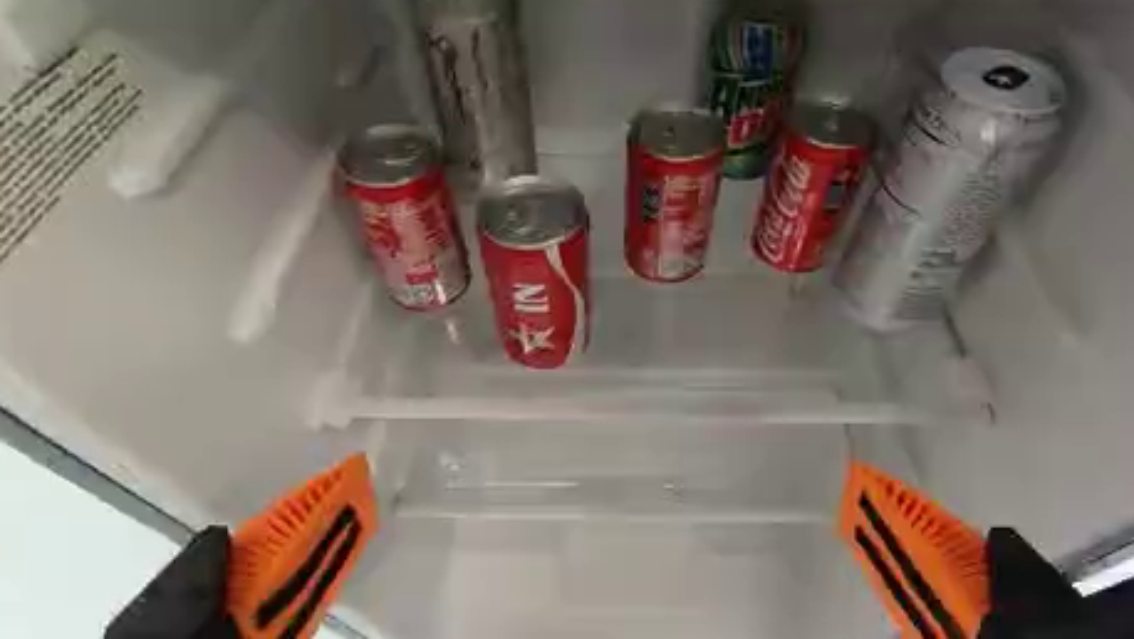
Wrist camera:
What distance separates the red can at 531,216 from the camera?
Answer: Around 294 mm.
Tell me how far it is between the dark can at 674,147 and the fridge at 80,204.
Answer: Around 261 mm.
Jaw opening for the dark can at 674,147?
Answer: Around 53 mm.
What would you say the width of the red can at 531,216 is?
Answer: Around 52 mm.
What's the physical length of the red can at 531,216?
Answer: Around 106 mm.
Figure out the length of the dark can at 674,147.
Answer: Around 106 mm.
